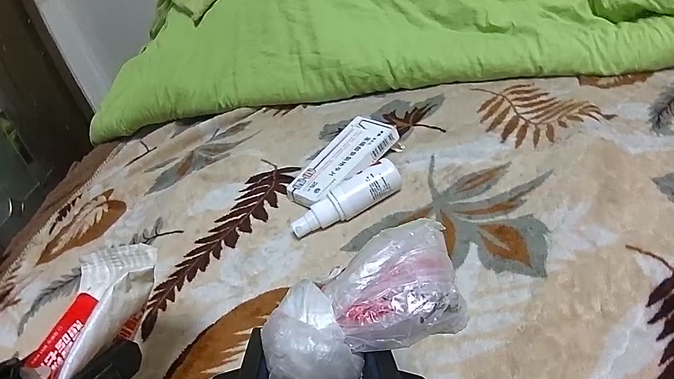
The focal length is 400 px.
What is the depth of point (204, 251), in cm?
36.6
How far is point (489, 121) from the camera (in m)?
0.38
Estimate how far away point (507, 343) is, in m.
0.20
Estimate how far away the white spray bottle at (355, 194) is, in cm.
33.4
